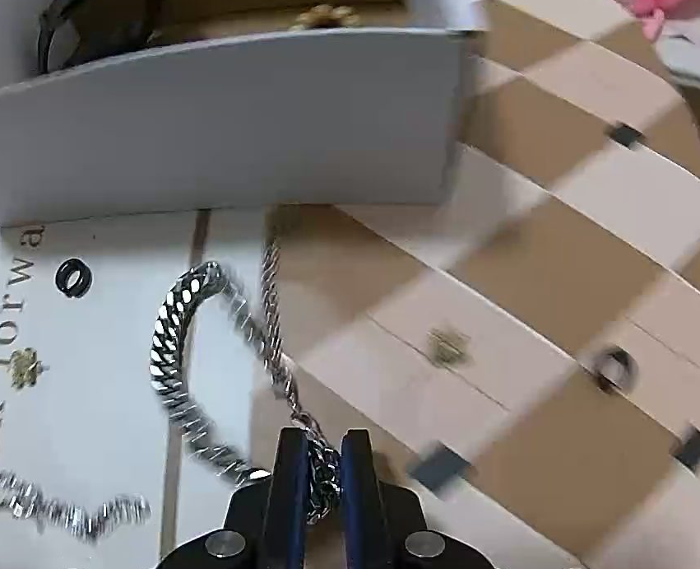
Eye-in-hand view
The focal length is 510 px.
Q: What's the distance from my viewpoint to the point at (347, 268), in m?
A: It's 0.156 m away.
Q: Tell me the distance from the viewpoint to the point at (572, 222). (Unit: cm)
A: Maybe 15.9 cm.
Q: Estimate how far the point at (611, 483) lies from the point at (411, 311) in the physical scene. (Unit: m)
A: My estimate is 0.079 m.
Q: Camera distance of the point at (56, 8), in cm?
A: The camera is 16.0 cm from the point at (56, 8).
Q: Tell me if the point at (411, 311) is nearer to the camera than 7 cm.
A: nope
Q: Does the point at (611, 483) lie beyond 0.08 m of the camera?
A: yep
